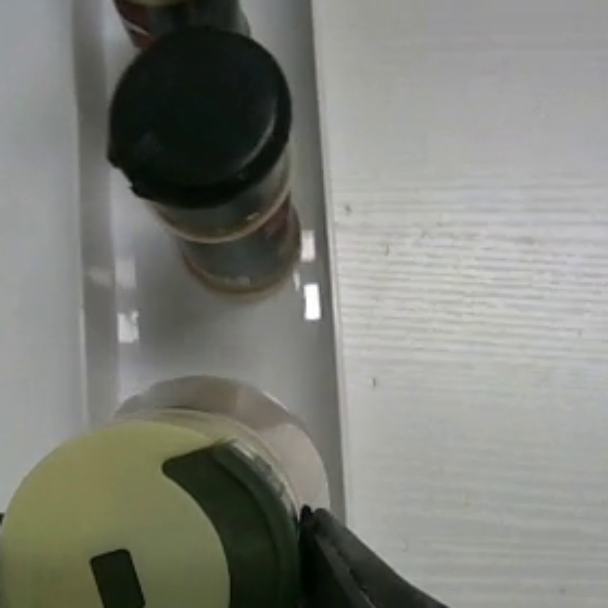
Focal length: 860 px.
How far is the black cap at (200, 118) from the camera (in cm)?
18.6
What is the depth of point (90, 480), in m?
0.131
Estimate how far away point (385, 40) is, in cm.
28.8
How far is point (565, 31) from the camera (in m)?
0.280
